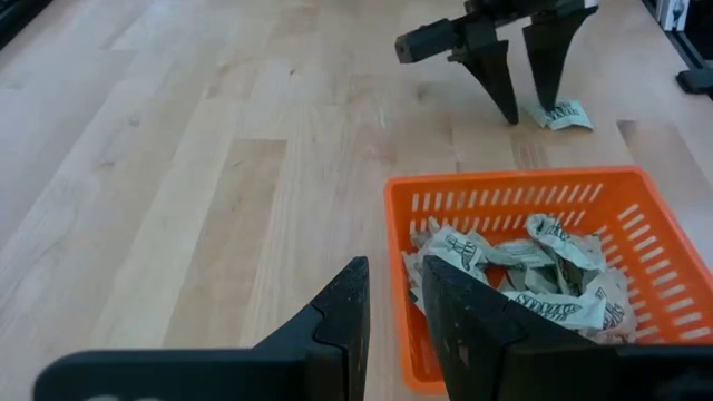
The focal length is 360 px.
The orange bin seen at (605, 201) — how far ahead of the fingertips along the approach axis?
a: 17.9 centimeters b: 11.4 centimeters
b
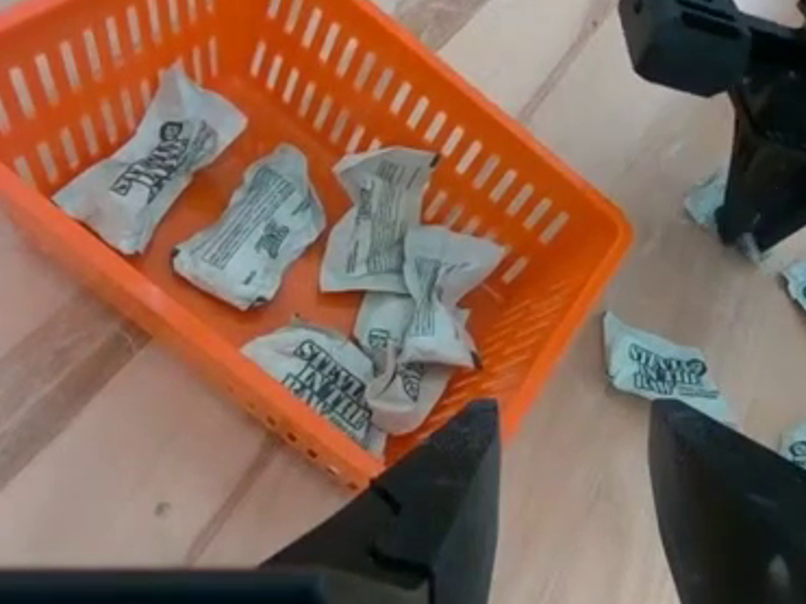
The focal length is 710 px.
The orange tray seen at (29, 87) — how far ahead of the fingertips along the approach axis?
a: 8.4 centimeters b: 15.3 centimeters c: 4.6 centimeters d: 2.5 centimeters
a
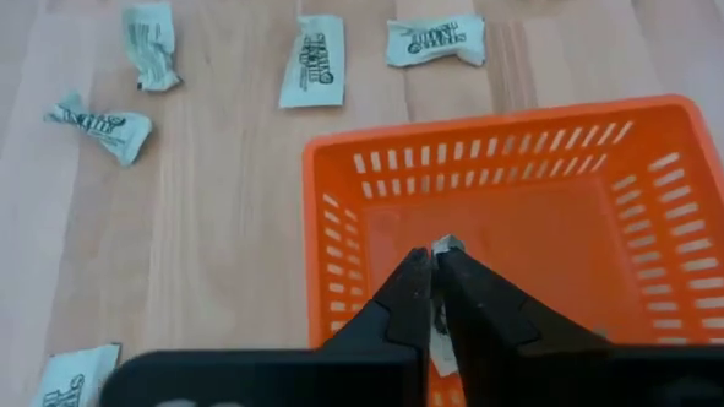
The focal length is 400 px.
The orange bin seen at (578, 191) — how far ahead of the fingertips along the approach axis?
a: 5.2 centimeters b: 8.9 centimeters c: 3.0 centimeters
b
